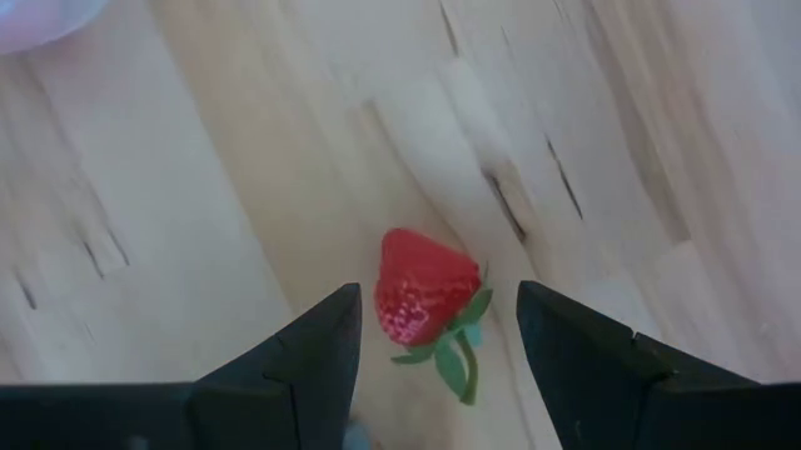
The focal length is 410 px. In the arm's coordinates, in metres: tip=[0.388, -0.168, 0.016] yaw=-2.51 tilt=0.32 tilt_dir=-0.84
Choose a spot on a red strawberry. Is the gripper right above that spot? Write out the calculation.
Red strawberry: pixel (429, 281)
Where the gripper would land: (440, 291)
Error right in the image ≈ -0.003 m
Error up in the image ≈ 0.003 m
Image right, in the arm's axes = (cos(yaw), sin(yaw)) = (cos(-2.51), sin(-2.51)) = (-0.807, -0.590)
Image up, in the arm's axes = (-sin(yaw), cos(yaw)) = (0.590, -0.807)
Move = error right × image right + error up × image up = -0.003 × (-0.807, -0.590) + 0.003 × (0.590, -0.807) = (0.004, -0.001) m
New position = tip + move = (0.388, -0.168) + (0.004, -0.001) = (0.392, -0.169) m
Distance to move = √(0.004² + (-0.001)²) = 0.004 m
Lined up (within 0.02 m)? 0.004 < 0.02, so yes
